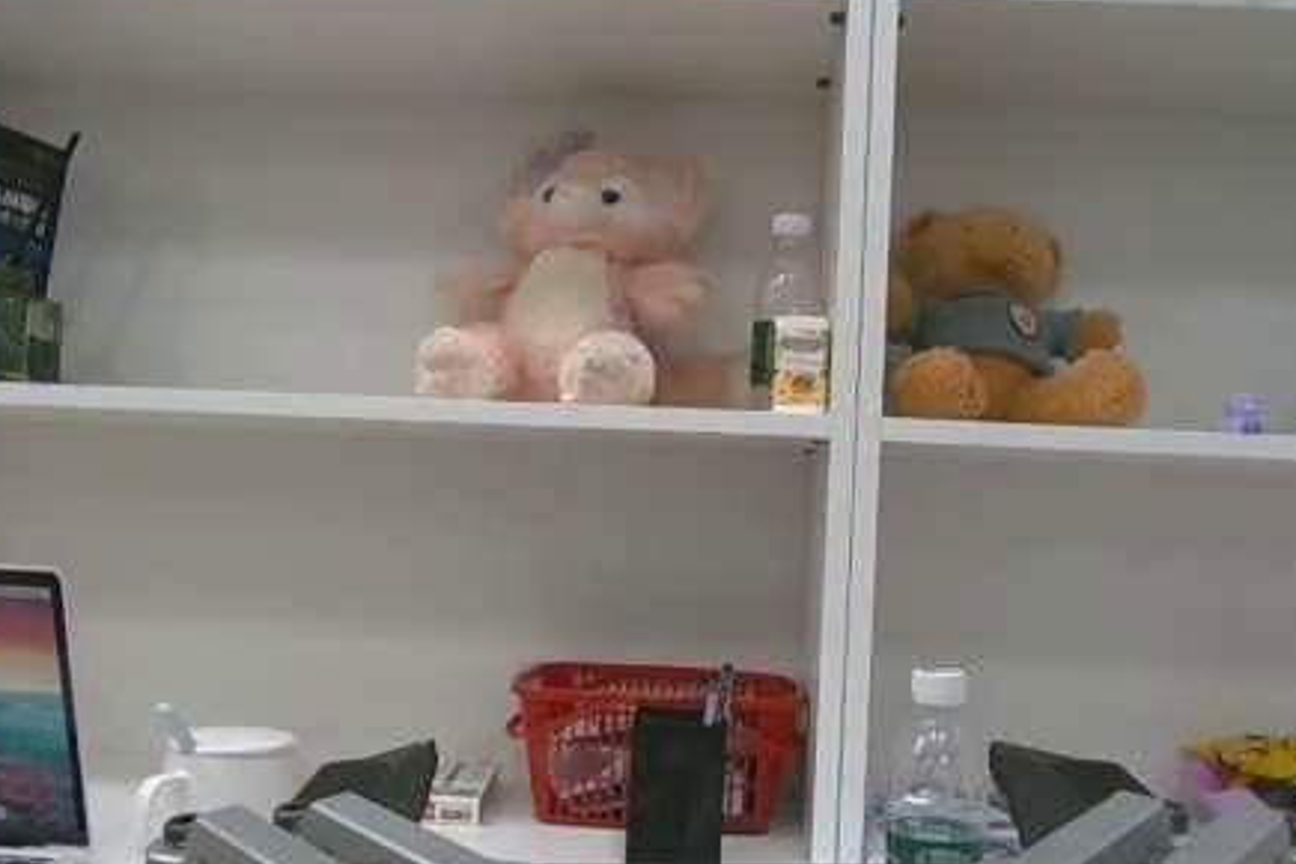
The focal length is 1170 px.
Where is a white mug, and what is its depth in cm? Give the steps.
Location: (239, 764)
Endpoints: (137, 792), (300, 756)
Size in pixels = √((300 − 137)² + (792 − 756)²) = 167 px
Physical size ≈ 10.5 cm
Distance from the camera = focal length × physical size ÷ size in pixels = 1170 × 10.5 ÷ 167 = 73.6 cm
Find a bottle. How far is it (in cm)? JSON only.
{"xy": [788, 367], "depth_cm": 92.8}
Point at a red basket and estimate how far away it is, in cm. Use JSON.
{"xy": [576, 704], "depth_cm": 96.1}
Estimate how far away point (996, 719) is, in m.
1.117
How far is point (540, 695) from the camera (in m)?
0.954
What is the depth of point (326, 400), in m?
0.909
